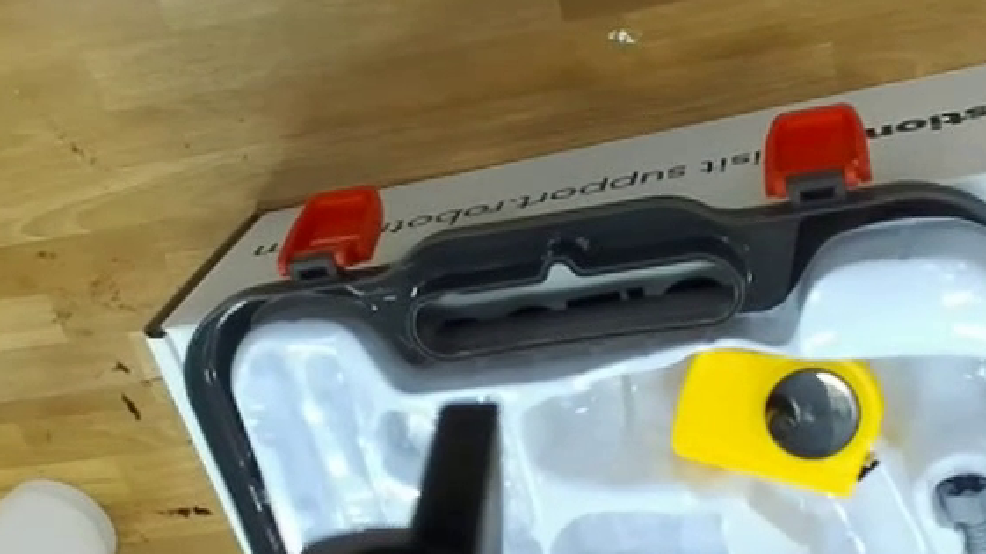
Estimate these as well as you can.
Would you say the rounded yellow block at column 744, row 415 is wider than 0.9 inches? Yes or no?
=> yes
Compute the depth of the rounded yellow block at column 744, row 415 in camera coordinates. Measure in inches. No need to be exact. Digits only.
=> 16
